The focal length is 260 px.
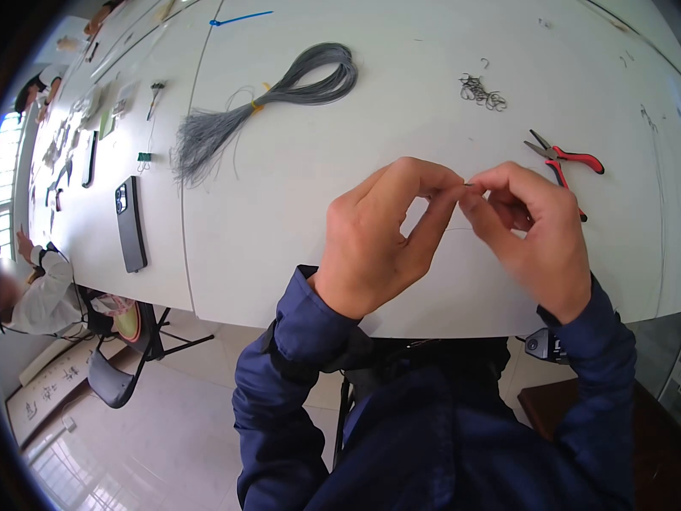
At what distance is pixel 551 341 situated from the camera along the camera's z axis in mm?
182

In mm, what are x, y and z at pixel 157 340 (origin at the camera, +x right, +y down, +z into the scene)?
(-822, 351, 896)

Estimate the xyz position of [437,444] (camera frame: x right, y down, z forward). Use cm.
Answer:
(9.7, 20.1, 20.9)

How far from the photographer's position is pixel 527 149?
0.211 m

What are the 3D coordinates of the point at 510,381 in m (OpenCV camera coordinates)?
(0.883, 0.670, 1.047)

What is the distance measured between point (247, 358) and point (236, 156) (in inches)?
9.14

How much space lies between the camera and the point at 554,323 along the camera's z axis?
5.95 inches

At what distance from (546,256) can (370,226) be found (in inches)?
4.50

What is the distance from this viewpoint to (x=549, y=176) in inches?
8.19

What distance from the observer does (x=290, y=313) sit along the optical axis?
0.672 ft

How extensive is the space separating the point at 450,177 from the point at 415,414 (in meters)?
0.255

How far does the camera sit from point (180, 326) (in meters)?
1.415

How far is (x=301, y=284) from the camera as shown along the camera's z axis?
0.680 feet

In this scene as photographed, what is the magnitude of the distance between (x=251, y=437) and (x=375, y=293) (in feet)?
0.736

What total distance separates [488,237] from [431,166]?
2.57 inches

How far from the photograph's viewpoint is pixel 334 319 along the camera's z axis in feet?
0.622

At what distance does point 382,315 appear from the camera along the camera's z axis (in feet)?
0.916
